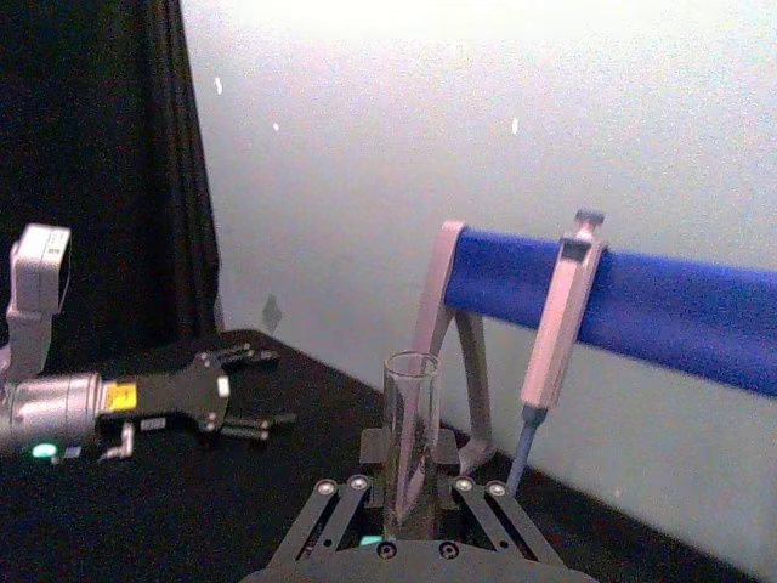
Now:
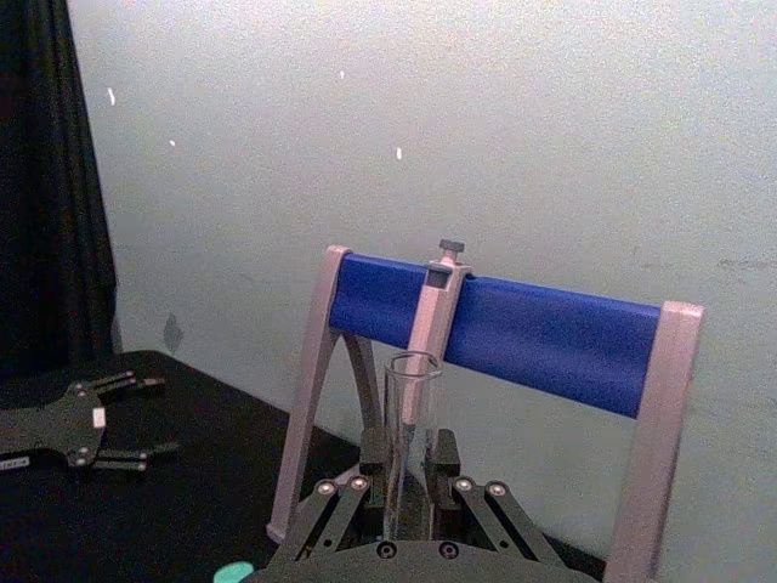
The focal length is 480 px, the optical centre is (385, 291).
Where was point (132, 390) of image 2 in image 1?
[251, 362]
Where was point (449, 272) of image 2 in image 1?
[589, 245]
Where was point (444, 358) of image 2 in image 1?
[577, 337]
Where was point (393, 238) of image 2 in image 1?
[505, 216]
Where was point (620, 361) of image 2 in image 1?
out of view
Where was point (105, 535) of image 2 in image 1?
[231, 497]
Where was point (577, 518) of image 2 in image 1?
[711, 514]
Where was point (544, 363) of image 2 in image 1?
[697, 343]
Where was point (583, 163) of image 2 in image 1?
[734, 126]
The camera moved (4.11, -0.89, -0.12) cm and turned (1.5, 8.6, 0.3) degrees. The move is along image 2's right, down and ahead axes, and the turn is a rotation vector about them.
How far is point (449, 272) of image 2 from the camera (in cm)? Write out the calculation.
In image 1: (589, 245)
Lens distortion: small
With the camera's turn undone = (589, 245) rotated by (-1.5, -8.6, -0.3) degrees = (508, 259)
Shift in x = 508 − 449 = 59 px
Pixels from centre = 508 − 385 = 123 px
Depth = (focal length × move right − pixels from centre × move ahead) ÷ shift = (480 × 4.11 − 123 × (-0.12)) ÷ 59 = (1972.8 − (-14.76)) ÷ 59 = 1987.56 ÷ 59 = 33.7 cm
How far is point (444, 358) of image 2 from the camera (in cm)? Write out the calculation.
In image 1: (577, 337)
Lens distortion: small
With the camera's turn undone = (577, 337) rotated by (-1.5, -8.6, -0.3) degrees = (498, 347)
Shift in x = 498 − 444 = 54 px
Pixels from centre = 498 − 385 = 113 px
Depth = (focal length × move right − pixels from centre × move ahead) ÷ shift = (480 × 4.11 − 113 × (-0.12)) ÷ 54 = (1972.8 − (-13.56)) ÷ 54 = 1986.36 ÷ 54 = 36.8 cm
